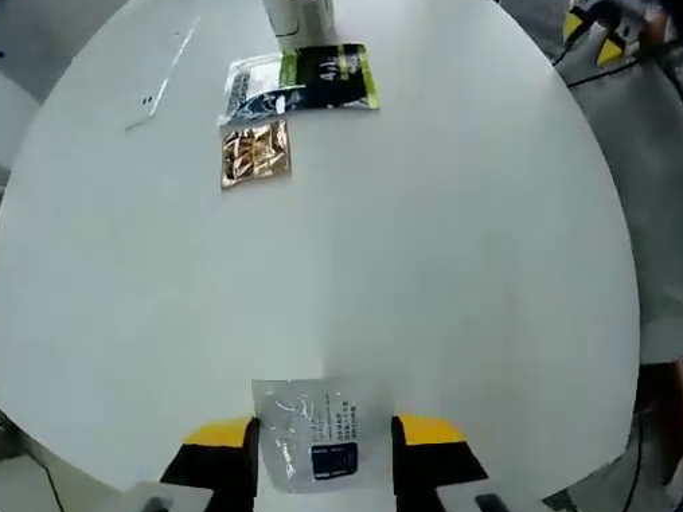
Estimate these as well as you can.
proximity winner the white table located at (443, 285) vs pixel (268, 136) ... The white table located at (443, 285)
the gold packet located at (256, 153) camera distance ... 22.7 cm
the white table located at (443, 285) → the gold packet located at (256, 153) length ... 18.4 cm
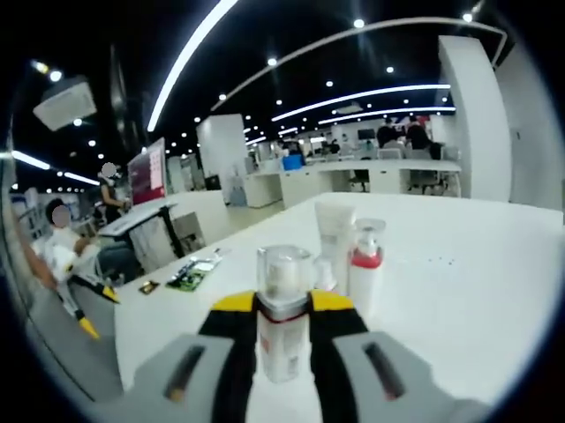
proximity winner the red-collared pump bottle located at (365, 264) vs pixel (392, 265) ... The red-collared pump bottle located at (365, 264)
the white tube located at (334, 238) camera distance ... 22.5 cm
pixel (278, 236) → the red-collared pump bottle located at (365, 264) length ... 44.0 cm
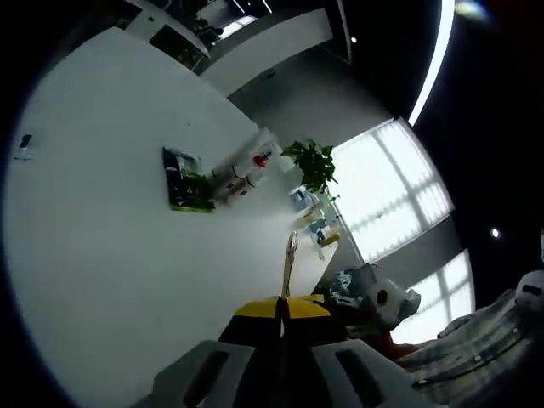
proximity winner the dark green packet located at (185, 179) vs the leafy plant located at (313, 163) ... The dark green packet
pixel (286, 189) camera distance ... 101.0 cm
the leafy plant located at (313, 163) → pixel (339, 207) length ... 151.0 cm
